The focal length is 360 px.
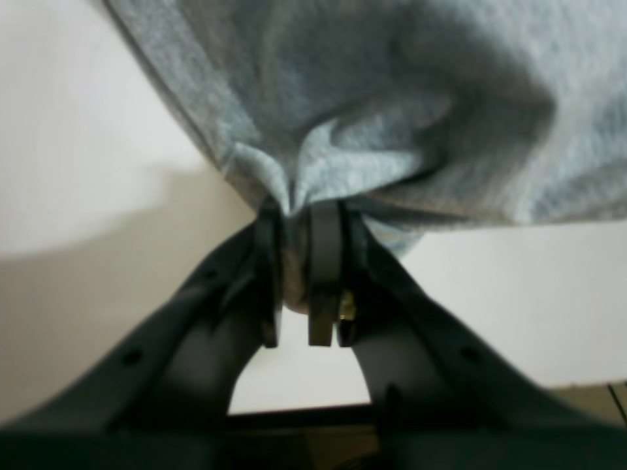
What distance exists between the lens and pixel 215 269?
0.284ft

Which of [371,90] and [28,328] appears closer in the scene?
[371,90]

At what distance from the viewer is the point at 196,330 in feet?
0.223

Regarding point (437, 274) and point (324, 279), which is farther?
point (437, 274)

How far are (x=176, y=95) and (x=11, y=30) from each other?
0.071 meters

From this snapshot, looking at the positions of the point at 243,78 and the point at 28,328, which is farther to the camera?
the point at 28,328

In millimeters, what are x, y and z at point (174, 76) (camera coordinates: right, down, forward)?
(-46, -52, 117)

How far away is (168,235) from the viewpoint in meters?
0.143

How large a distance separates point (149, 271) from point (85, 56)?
0.277 feet

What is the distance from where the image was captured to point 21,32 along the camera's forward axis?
126 mm

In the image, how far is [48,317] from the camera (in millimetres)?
163

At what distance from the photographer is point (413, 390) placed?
0.069m

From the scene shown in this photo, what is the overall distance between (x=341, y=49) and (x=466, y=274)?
9.4 cm

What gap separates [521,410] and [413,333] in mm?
21

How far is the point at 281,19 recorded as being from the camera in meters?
0.109

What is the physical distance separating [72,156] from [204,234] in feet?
0.198

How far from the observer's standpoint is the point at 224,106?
0.118 metres

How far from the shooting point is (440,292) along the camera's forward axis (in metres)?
0.142

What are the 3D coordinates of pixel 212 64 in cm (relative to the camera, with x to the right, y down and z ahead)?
(-3.3, -5.6, 11.7)

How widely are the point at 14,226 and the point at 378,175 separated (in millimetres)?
156

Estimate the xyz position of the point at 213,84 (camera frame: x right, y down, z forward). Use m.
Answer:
(-0.033, -0.050, 0.117)
